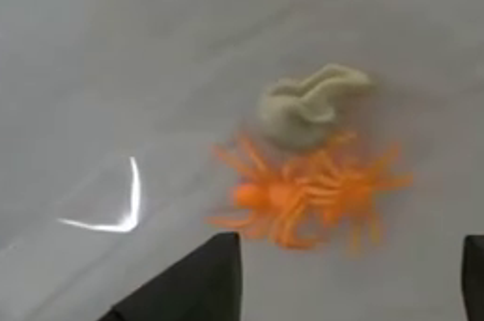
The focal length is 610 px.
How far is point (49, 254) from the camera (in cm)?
15.9
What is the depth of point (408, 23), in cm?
13.1
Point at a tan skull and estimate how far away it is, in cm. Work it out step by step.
Location: (309, 109)
Edge pixels: (270, 142), (341, 65)
Size in the image = sqrt((341 - 270)^2 + (142 - 65)^2) = 105 px
Real size ≈ 2.4 cm
Depth = focal length * real size / size in the image = 610 * 2.4 / 105 = 13.9 cm
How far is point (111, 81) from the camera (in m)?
0.14
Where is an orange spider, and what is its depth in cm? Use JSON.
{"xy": [303, 193], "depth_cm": 14.7}
